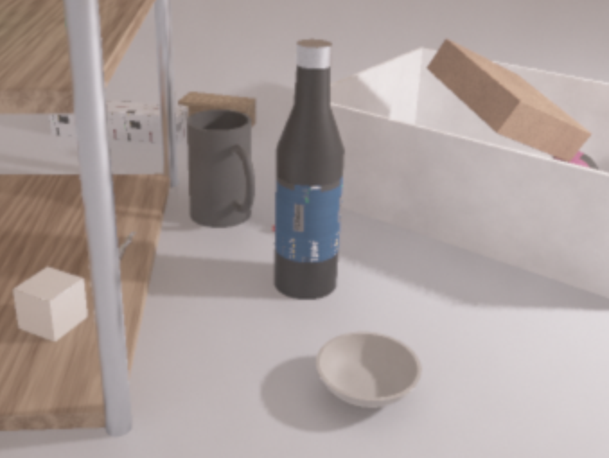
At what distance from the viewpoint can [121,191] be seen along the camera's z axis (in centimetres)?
82.3

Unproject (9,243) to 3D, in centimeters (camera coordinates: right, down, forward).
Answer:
(-28.8, 1.4, 71.4)

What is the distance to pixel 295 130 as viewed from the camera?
23.73 inches

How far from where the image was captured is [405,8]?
1.874 m

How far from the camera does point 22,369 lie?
1.816ft

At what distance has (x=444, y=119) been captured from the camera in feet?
3.429

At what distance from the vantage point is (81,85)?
39.5 centimetres

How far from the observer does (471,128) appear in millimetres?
1026

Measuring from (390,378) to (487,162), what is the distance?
25.1 cm

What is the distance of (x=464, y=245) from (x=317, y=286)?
18.5cm

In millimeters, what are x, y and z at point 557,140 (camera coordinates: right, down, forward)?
(273, -95, 773)

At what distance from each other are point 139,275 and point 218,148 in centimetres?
15.6

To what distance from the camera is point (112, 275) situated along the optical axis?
1.498ft

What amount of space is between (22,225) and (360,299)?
1.164ft

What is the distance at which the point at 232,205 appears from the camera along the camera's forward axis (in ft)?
2.529

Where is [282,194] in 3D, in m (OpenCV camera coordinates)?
(-0.019, -0.030, 0.629)
